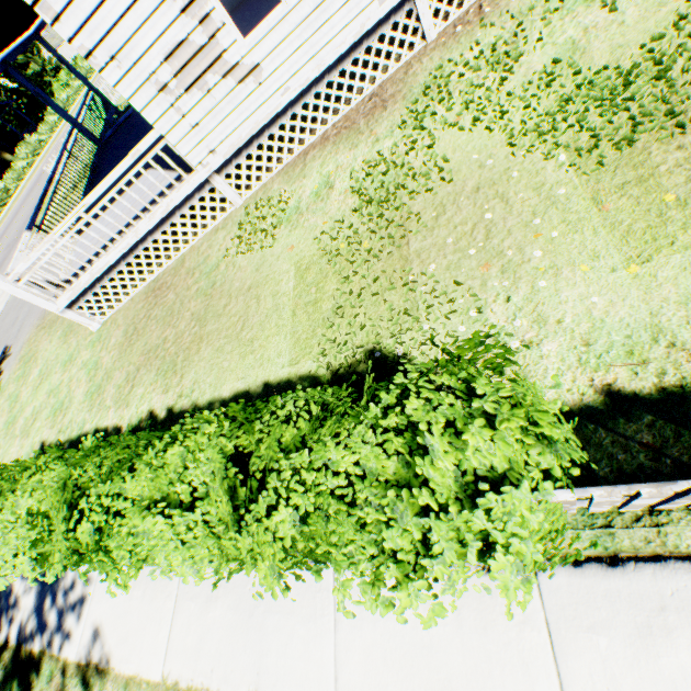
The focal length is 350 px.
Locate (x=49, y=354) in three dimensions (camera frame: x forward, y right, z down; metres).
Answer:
(10.07, -8.51, 0.27)

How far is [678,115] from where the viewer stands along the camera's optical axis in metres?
3.68

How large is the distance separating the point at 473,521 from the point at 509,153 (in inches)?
189

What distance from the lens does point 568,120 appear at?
439 centimetres

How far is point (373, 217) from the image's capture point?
17.9 feet

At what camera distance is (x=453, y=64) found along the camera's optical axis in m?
6.03

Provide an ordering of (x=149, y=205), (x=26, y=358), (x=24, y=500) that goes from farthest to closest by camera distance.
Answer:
1. (x=26, y=358)
2. (x=149, y=205)
3. (x=24, y=500)

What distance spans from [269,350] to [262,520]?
3.44 m

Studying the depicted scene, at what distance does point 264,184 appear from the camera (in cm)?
778

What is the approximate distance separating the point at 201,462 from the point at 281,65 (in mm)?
6954

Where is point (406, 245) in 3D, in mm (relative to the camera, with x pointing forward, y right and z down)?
(4875, 842, -1389)

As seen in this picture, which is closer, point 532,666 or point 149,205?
point 532,666

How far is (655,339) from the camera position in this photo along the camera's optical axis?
2980mm

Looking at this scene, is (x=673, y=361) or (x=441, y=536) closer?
(x=441, y=536)

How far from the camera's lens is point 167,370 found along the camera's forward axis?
6.60 m

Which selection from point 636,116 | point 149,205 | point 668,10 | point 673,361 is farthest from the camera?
point 149,205

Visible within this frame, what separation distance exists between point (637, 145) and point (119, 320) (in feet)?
33.2

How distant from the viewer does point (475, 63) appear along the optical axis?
5770 mm

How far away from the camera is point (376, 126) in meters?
6.50

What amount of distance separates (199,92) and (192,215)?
3358 mm

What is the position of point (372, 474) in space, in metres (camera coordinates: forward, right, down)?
(1.96, 0.15, 0.72)

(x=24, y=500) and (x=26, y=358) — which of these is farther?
(x=26, y=358)

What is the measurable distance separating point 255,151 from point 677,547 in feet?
27.5
